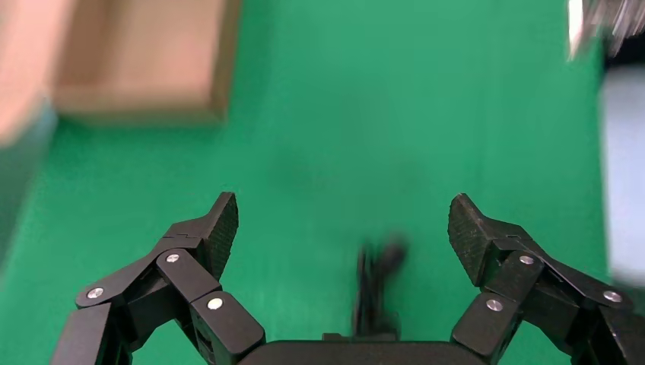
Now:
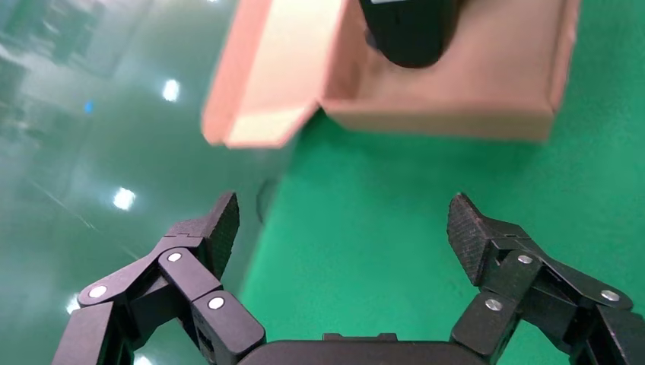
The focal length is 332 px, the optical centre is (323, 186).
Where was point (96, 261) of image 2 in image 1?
out of view
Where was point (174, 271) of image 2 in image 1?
on the gripper
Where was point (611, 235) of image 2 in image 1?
[273, 149]
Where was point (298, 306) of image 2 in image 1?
[66, 261]
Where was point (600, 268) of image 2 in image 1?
[269, 171]
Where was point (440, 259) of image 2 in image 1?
[175, 190]
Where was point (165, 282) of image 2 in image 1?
on the gripper
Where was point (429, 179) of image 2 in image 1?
[162, 132]
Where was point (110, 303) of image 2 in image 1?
on the gripper
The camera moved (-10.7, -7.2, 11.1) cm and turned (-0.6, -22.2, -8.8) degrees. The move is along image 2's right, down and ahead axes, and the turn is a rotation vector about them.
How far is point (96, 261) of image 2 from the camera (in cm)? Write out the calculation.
Same point in image 1: out of view, so can't triangulate
Depth by eye: about 49.3 cm
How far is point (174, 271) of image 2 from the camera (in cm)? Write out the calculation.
Same point in image 1: it moves with the camera, so can't triangulate
Depth by eye: about 9.9 cm
